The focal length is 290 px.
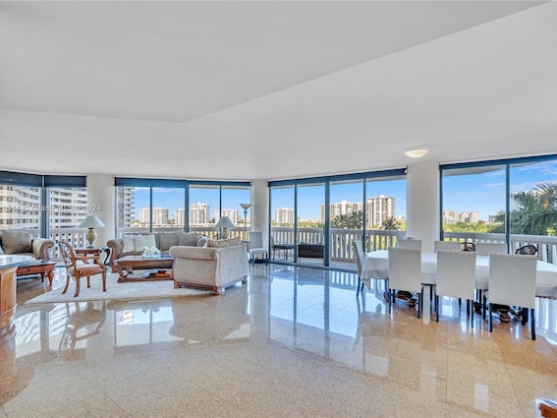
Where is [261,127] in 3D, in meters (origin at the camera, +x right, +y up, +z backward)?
(-0.20, 1.00, -3.50)

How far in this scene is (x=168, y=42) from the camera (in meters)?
1.56

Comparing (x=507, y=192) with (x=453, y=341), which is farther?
(x=507, y=192)

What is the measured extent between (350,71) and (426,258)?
3.12 meters

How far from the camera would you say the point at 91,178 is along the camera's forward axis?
7512mm

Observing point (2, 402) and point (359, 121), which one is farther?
point (359, 121)

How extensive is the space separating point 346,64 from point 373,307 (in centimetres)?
350

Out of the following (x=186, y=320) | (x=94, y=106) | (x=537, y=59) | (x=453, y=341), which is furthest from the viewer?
(x=186, y=320)

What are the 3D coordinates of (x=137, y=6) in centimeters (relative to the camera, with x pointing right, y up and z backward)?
(-63, 91, -130)

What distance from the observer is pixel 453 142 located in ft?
13.3

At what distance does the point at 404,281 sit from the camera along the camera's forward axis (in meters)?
3.80

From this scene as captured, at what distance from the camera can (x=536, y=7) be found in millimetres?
1391

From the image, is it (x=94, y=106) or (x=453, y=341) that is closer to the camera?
(x=94, y=106)

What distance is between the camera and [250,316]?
3.83m

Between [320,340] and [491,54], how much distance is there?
2.89 metres

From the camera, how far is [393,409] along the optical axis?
6.55 feet

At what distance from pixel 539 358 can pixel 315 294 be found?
287 cm

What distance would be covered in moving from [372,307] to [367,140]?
243cm

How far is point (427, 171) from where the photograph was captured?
5.65 metres

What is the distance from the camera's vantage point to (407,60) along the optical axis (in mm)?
1906

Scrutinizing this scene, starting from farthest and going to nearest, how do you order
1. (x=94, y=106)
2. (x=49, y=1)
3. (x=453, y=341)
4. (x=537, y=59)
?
(x=453, y=341), (x=94, y=106), (x=537, y=59), (x=49, y=1)

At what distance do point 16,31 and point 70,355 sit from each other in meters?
2.72

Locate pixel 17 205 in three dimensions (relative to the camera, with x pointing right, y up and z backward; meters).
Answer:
(-6.40, 0.10, -7.29)
